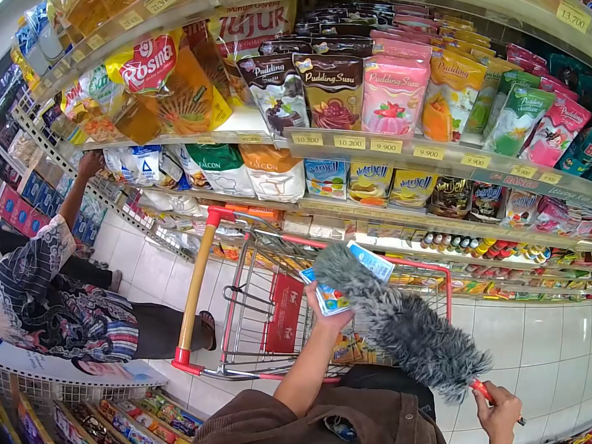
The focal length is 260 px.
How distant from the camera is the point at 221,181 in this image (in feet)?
2.11

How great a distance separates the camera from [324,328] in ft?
1.62

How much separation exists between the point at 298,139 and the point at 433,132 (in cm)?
23.7

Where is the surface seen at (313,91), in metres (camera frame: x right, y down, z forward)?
(0.020, -0.190, 0.340)

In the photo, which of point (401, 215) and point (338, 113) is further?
point (401, 215)

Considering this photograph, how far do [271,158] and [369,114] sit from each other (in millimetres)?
249

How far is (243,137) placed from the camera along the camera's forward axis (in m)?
0.48

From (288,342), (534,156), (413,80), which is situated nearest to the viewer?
(413,80)

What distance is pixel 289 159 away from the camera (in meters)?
0.55

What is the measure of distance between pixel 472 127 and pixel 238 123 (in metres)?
0.47

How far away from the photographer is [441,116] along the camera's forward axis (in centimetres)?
34.0

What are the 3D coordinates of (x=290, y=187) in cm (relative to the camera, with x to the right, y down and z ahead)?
(-1.5, -8.2, 61.0)

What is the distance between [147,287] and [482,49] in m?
2.32

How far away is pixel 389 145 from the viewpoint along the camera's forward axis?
0.38 metres

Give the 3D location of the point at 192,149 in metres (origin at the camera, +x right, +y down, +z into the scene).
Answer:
(-0.262, -0.175, 0.582)

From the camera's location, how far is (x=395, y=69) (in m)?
0.27

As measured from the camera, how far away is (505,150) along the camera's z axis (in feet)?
1.04

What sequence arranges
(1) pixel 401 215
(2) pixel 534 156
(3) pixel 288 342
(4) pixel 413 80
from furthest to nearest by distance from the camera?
1. (3) pixel 288 342
2. (1) pixel 401 215
3. (2) pixel 534 156
4. (4) pixel 413 80

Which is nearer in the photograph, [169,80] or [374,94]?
[374,94]

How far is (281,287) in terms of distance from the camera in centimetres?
79.0

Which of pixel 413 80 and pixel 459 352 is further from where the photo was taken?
pixel 459 352

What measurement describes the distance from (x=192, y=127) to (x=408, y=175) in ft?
1.55

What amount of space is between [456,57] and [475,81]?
0.04 meters
